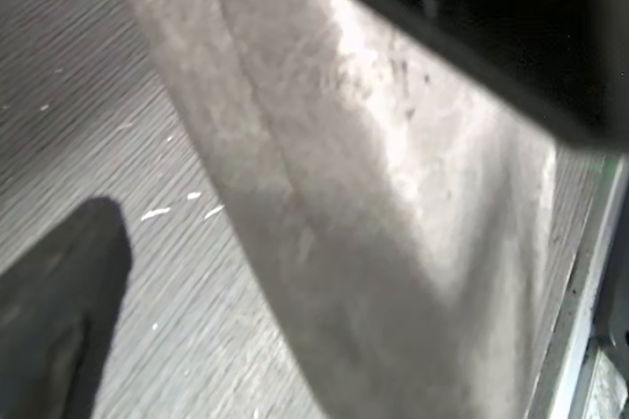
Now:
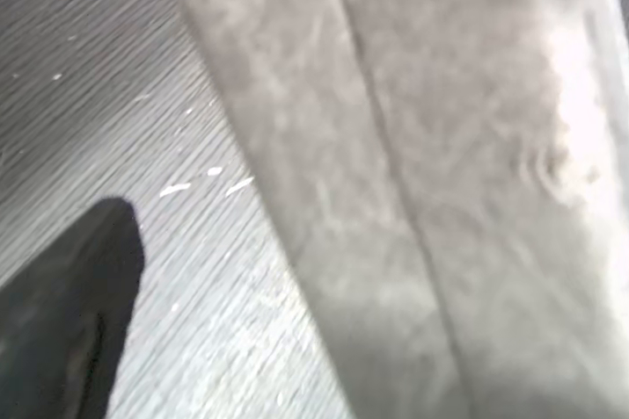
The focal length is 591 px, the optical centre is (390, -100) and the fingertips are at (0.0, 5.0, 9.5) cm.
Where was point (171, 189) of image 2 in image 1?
[151, 213]
